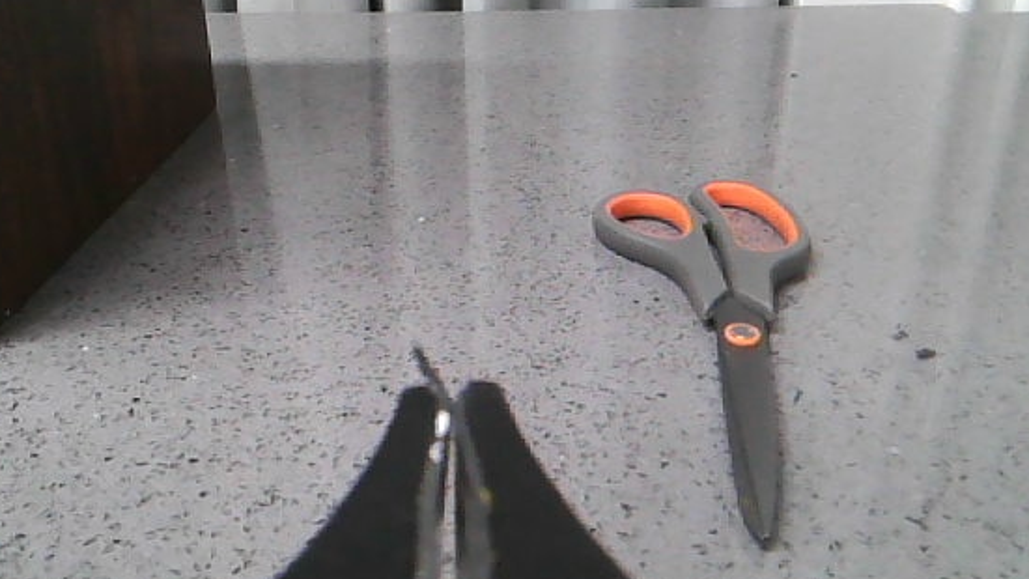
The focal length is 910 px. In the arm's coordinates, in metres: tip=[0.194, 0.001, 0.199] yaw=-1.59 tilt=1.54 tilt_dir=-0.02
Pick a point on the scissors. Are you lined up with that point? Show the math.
Scissors: pixel (727, 275)
Spot straight below the gripper: below the picture
Offset right in the picture ≈ 0.089 m
Offset up in the picture ≈ 0.186 m
Picture right, in the arm's axes = (cos(yaw), sin(yaw)) = (cos(-1.59), sin(-1.59)) = (-0.019, -1.000)
Picture up, in the arm's axes = (-sin(yaw), cos(yaw)) = (1.000, -0.019)
Move = offset right × picture right + offset up × picture up = 0.089 × (-0.019, -1.000) + 0.186 × (1.000, -0.019) = (0.184, -0.093) m
Goal = tip + move = (0.194, 0.001) + (0.184, -0.093) = (0.378, -0.092) m
Length of the move = √(0.184² + (-0.093)²) = 0.206 m
Lined up (within 0.02 m)? 0.206 ≥ 0.02, so no
